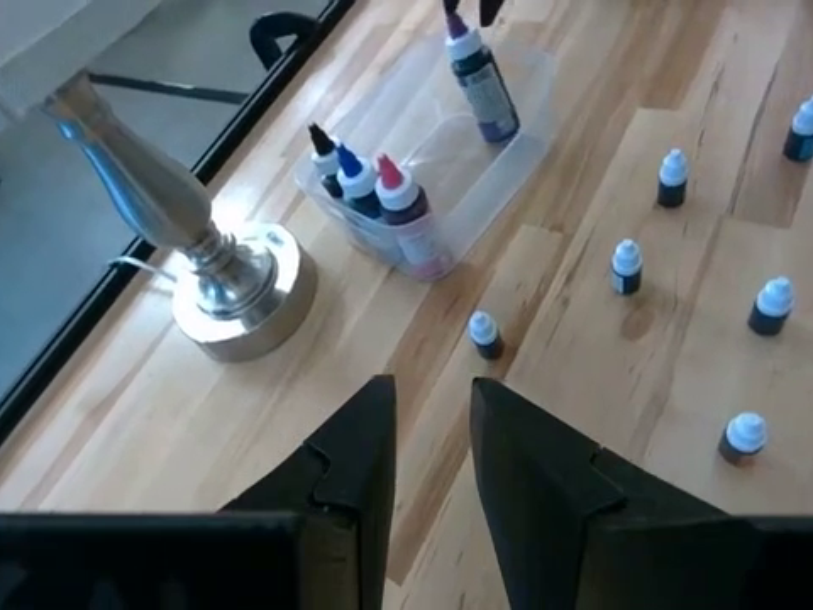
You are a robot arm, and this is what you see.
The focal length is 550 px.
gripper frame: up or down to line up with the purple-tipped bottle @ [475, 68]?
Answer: up
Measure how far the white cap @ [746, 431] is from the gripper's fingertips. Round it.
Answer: 26 centimeters
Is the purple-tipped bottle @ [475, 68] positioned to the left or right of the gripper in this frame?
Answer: right
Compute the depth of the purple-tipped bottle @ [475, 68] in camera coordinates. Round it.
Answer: 43 centimeters
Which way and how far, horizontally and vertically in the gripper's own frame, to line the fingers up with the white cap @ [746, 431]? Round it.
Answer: right: 18 centimeters, then down: 10 centimeters
